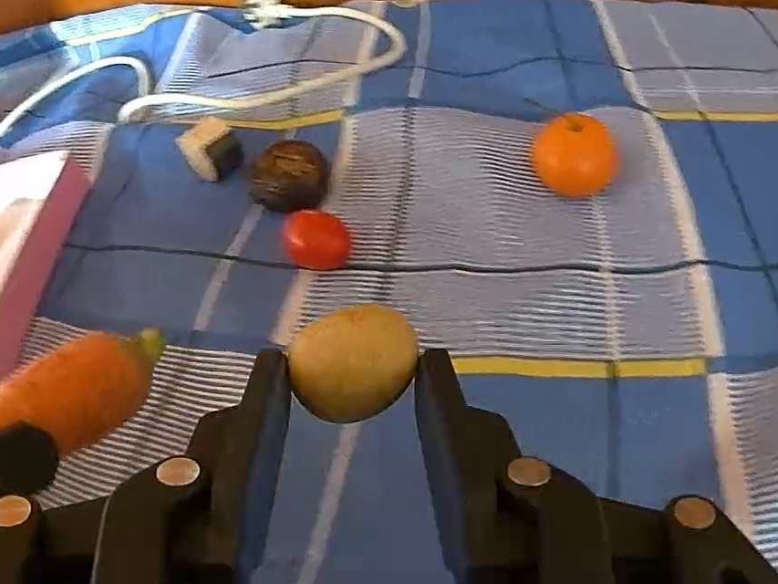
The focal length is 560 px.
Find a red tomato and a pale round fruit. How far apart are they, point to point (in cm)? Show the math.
Red tomato: at (315, 238), depth: about 24.2 cm
Pale round fruit: at (350, 361), depth: about 11.1 cm
Difference in the image plane: about 2.5 cm
Depth difference = 24.2 - 11.1 = 13.1 cm
Distance = sqrt(difference in the image plane^2 + depth difference^2) = sqrt(2.5^2 + 13.1^2) = 13.3 cm
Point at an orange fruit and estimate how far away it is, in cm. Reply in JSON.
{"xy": [573, 156], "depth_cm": 23.5}
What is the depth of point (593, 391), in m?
0.180
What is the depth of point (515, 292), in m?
0.218
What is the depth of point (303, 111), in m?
0.339
